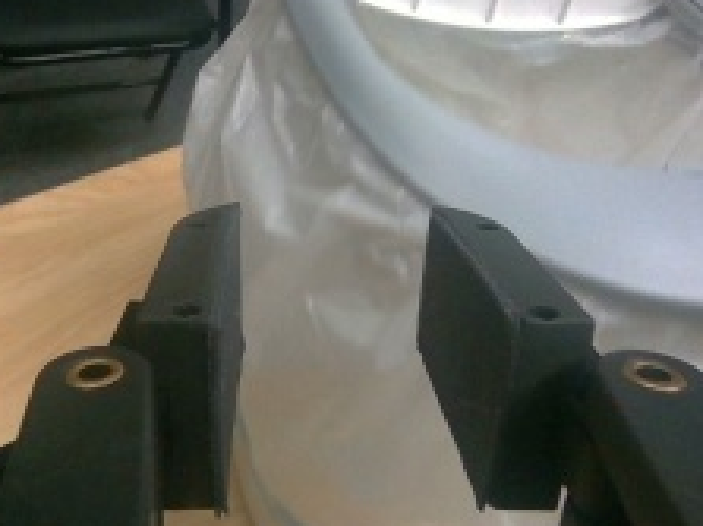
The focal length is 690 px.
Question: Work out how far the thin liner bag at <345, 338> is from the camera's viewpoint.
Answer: 173 mm

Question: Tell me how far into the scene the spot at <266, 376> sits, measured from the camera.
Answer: 193 mm

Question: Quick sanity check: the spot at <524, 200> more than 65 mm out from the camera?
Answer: Yes

